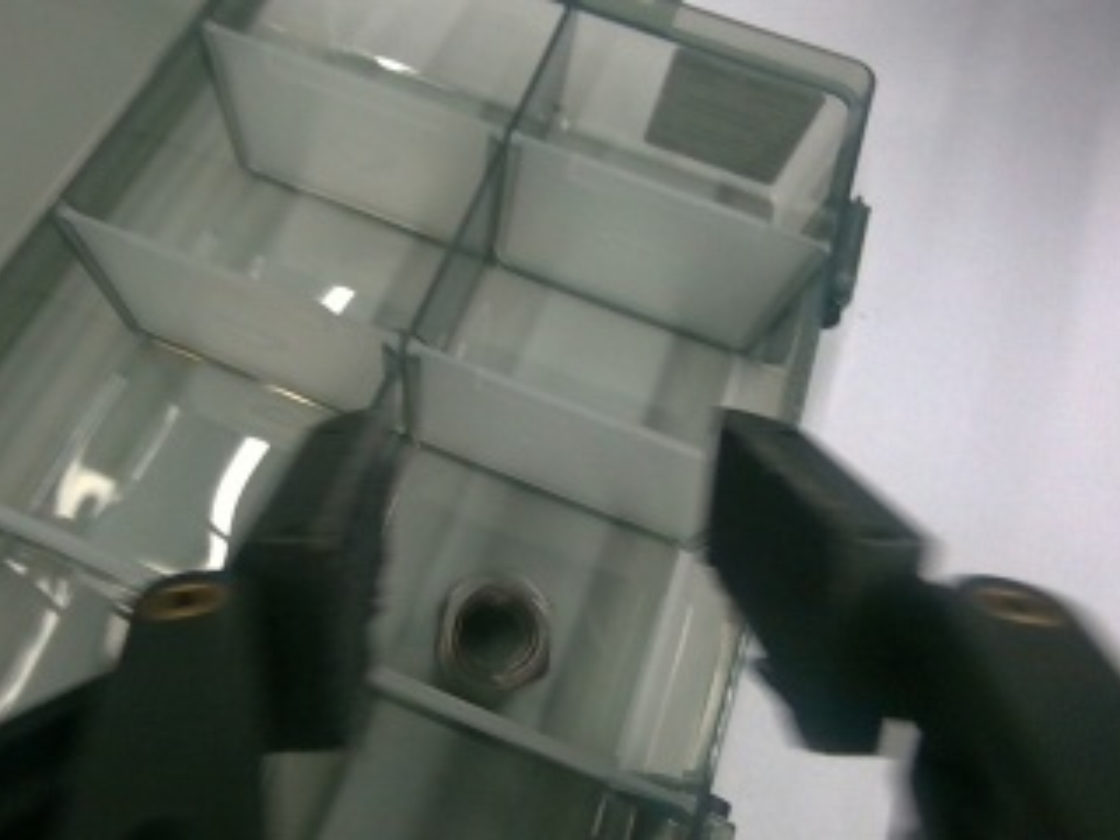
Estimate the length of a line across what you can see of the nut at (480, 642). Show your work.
Real span ≈ 2.0 cm
Edges: (435, 642), (547, 642)
Apparent span = 547 - 435 = 112 px
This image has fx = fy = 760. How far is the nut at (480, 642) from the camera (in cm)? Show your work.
Distance from the camera = focal length × real span / apparent span = 760 × 2.0 / 112 = 13.6 cm
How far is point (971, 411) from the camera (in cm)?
17.6
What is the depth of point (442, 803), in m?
0.136
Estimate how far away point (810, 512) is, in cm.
7.6
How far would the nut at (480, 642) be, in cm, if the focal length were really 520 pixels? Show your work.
Distance from the camera = focal length × real span / apparent span = 520 × 2.0 / 112 = 9.3 cm
